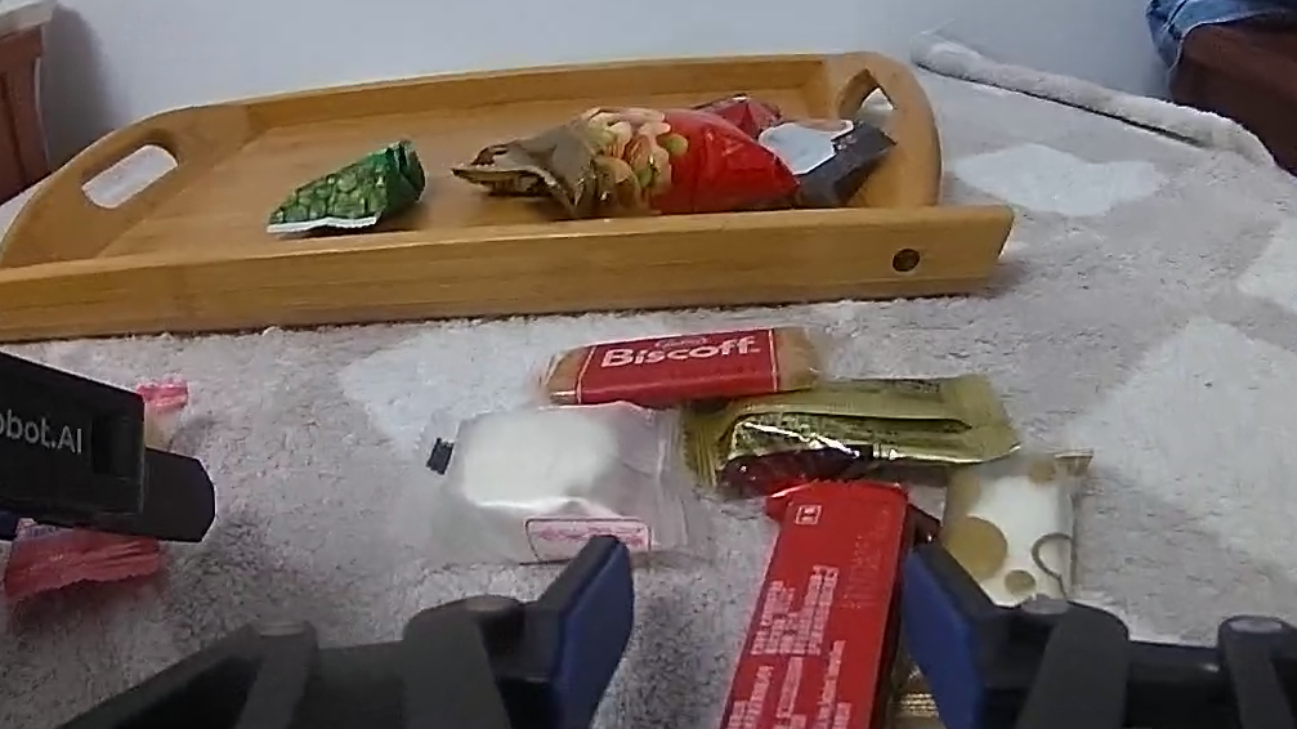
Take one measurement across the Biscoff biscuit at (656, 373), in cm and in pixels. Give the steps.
Physical span: about 6.7 cm
Edges: (541, 385), (816, 357)
Span in the image = sqrt((816 - 541)^2 + (385 - 357)^2) = 276 px
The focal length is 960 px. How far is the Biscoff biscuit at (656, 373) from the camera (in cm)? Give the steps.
Depth = focal length * physical span / span in the image = 960 * 6.7 / 276 = 23.3 cm
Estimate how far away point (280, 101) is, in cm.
48.1
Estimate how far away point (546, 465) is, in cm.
19.6
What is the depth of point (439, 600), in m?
0.182
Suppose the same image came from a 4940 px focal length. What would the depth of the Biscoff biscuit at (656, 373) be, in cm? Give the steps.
Depth = focal length * physical span / span in the image = 4940 * 6.7 / 276 = 119.9 cm
